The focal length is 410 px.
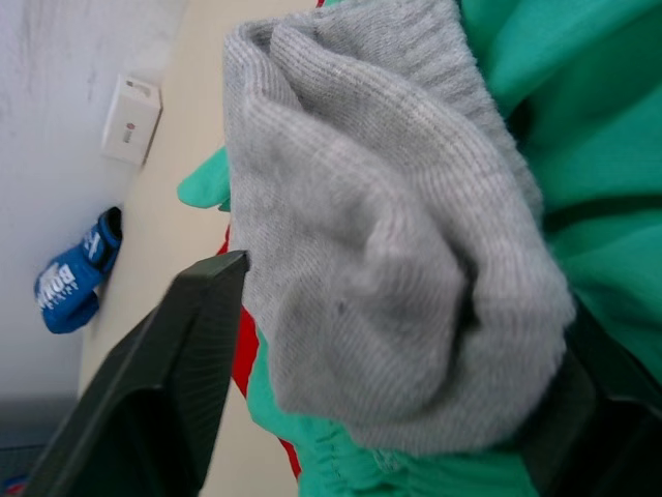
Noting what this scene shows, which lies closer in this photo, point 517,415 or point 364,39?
point 517,415

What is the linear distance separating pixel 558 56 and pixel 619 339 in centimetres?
5.0

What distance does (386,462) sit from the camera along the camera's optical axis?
93 millimetres

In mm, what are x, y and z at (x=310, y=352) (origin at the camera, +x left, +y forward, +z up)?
(5, 91, -24)

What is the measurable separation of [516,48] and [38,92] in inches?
30.96

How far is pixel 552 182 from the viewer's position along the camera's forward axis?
0.079 m

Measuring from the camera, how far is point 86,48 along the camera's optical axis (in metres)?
0.624

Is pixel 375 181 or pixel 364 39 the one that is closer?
pixel 375 181

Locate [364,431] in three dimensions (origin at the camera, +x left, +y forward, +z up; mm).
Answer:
(-6, 75, -35)

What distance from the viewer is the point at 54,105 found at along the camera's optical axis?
0.662 metres

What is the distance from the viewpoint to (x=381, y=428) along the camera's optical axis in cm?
7.2

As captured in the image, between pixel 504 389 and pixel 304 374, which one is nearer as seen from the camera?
pixel 504 389

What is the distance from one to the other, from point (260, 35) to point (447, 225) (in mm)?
70

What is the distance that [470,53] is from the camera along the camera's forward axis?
0.080 m

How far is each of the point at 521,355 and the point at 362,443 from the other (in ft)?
0.117

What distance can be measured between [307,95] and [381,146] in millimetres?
23

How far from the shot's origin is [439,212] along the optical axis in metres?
0.066

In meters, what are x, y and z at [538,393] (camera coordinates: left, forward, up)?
(-0.031, 0.061, -0.023)

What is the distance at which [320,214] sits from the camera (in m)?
0.077

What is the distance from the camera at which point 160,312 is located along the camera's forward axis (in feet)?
0.233
